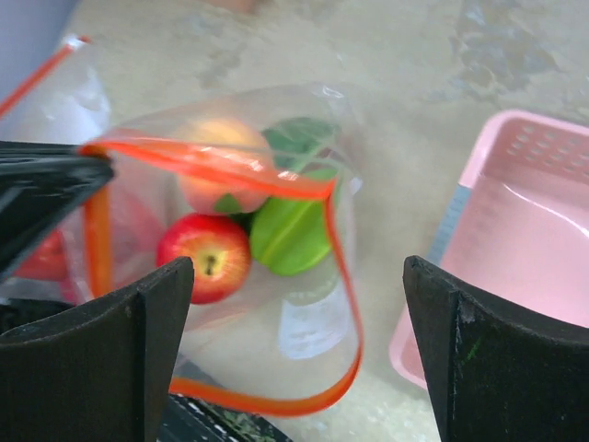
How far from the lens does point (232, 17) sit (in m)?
0.44

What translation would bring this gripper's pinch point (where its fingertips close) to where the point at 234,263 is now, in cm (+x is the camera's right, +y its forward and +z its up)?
(-5.3, 14.8, -1.5)

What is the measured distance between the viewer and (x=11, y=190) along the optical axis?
144 millimetres

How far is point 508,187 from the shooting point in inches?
12.79

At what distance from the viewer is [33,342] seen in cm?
6.3

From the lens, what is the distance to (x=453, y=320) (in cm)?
10.1

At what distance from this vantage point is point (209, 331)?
1.322 ft

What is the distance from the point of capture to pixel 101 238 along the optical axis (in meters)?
0.18

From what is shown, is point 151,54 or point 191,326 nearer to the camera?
point 191,326

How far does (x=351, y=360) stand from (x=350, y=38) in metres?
0.34

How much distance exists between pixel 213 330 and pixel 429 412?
23.3cm

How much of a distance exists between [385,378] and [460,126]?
0.25 metres

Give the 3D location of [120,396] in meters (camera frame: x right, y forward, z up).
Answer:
(-0.045, 0.088, -0.042)

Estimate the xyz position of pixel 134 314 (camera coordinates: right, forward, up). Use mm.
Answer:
(-45, 96, -24)

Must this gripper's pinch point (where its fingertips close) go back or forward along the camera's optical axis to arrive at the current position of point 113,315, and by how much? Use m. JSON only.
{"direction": "back", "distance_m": 0.062}

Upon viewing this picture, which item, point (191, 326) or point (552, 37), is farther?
point (191, 326)

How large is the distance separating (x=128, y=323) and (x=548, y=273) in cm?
33.6

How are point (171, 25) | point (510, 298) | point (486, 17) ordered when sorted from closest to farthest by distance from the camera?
point (510, 298) → point (486, 17) → point (171, 25)

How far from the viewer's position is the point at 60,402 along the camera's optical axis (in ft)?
0.22

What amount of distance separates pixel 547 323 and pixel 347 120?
33.0 centimetres

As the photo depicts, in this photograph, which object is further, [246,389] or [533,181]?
[246,389]

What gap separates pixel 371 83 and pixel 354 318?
0.795ft

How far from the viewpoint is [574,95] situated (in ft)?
1.05

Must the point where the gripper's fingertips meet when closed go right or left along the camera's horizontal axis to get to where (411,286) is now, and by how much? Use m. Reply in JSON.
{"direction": "right", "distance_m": 0.044}

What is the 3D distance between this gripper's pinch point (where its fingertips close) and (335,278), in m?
0.22

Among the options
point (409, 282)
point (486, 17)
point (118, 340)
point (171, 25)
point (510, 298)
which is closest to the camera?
point (118, 340)

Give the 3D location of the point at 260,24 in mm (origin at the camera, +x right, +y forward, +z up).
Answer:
(-48, 428, 240)
